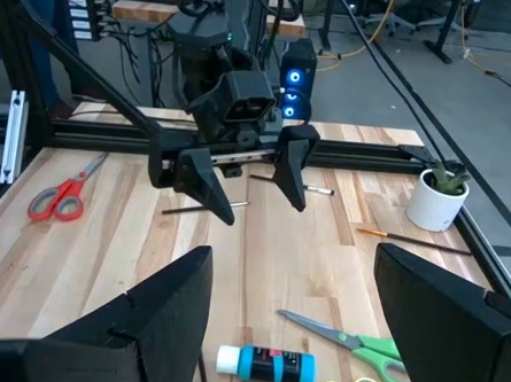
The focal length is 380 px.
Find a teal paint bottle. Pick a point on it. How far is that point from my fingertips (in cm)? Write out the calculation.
Where the fingertips would meet: pixel (304, 265), depth ~ 10.9 cm
Teal paint bottle: pixel (260, 364), depth ~ 36.9 cm
Forward = object depth - fingertip depth = 36.9 - 10.9 = 26.0 cm
Right of the fingertips ~ -1.8 cm
Down from the fingertips ~ 14.2 cm
Total distance = sqrt(forward**2 + right**2 + down**2) = sqrt(26.0**2 + (-1.8)**2 + 14.2**2) = 29.7 cm
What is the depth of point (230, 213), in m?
0.339
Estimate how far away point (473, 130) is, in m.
2.879
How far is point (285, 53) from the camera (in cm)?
223.7
